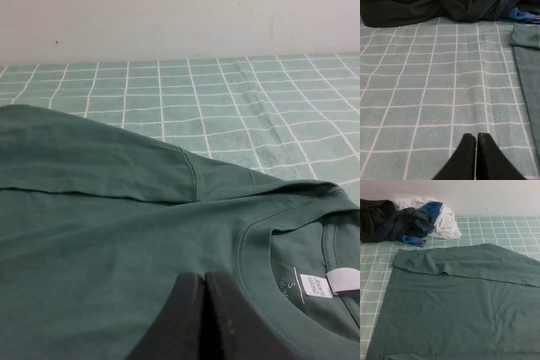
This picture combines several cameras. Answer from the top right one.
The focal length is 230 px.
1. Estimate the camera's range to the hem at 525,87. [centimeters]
Approximately 34.9 centimeters.
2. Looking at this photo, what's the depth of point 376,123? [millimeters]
Approximately 312 millimeters.
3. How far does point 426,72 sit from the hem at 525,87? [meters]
Approximately 0.171 meters.
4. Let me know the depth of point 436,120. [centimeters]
Approximately 30.8 centimeters.
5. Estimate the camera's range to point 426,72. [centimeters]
Approximately 40.2 centimeters.
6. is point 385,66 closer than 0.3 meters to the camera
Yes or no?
No.
